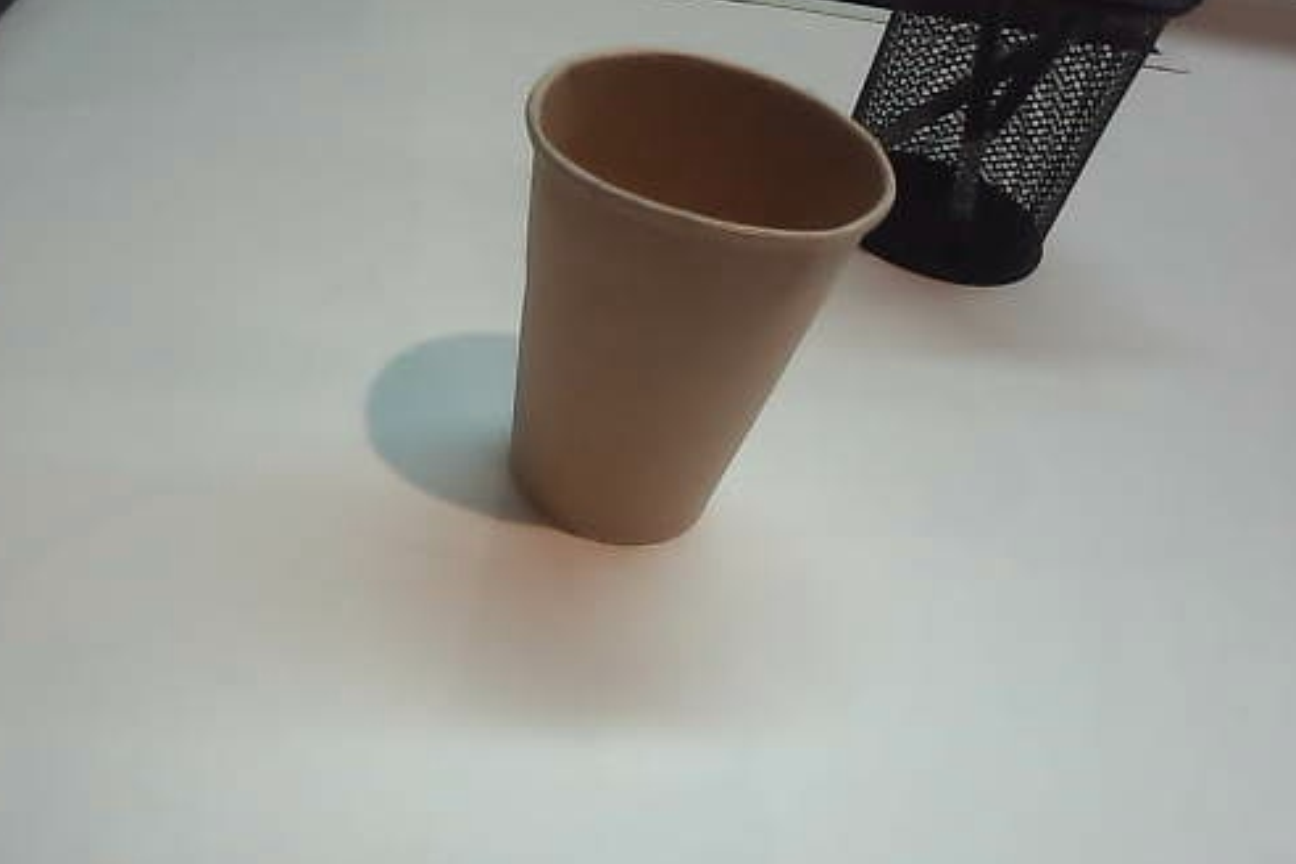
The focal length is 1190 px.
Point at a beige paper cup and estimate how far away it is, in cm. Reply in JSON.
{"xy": [644, 209], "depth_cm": 22.0}
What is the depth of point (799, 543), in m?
0.305
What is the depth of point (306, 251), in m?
0.353
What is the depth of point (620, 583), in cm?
28.4
